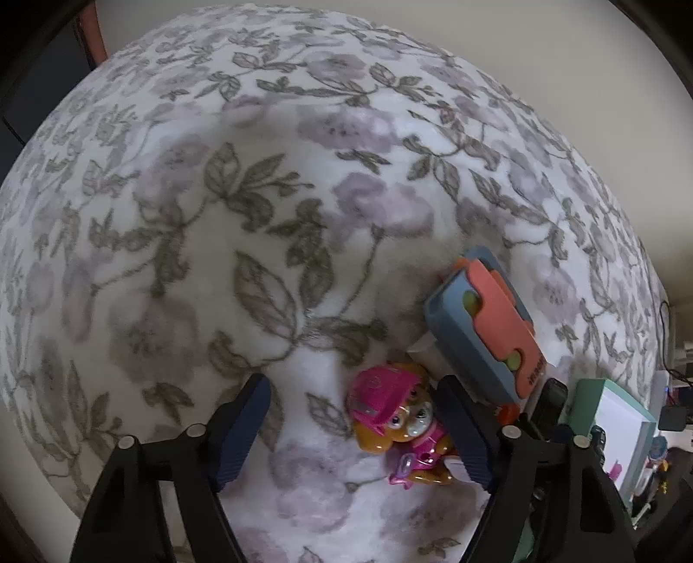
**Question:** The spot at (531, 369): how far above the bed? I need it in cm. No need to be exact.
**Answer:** 5

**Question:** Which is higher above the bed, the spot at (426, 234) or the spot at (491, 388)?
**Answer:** spot at (491, 388)

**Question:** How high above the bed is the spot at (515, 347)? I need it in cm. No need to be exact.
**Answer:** 4

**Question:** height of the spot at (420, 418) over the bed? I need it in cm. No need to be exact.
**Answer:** 3

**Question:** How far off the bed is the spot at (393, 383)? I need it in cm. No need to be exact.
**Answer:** 3

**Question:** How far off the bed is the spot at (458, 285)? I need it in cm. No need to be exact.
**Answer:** 4

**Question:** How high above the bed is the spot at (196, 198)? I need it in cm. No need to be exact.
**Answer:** 0

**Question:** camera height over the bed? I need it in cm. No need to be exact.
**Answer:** 14

